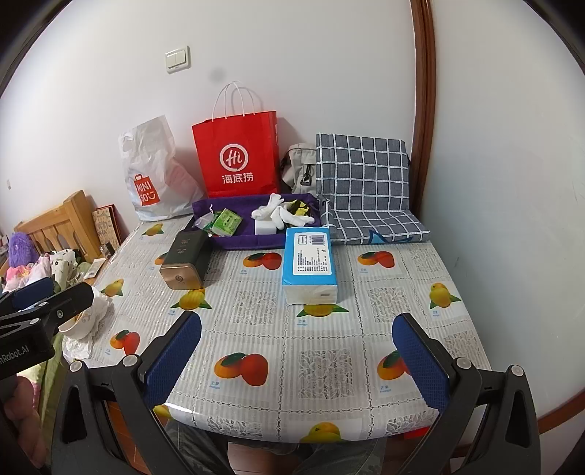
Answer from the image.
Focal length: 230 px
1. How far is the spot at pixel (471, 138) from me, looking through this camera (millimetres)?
Approximately 409 millimetres.
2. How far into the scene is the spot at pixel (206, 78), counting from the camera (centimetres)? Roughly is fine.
Approximately 52 centimetres.
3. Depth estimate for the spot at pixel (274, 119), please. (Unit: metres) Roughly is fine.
Approximately 0.58 metres.
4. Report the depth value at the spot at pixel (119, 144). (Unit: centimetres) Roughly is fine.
Approximately 46 centimetres.
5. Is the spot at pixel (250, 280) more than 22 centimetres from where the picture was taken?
Yes.
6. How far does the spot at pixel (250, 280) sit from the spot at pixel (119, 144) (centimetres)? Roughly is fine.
Approximately 58 centimetres.
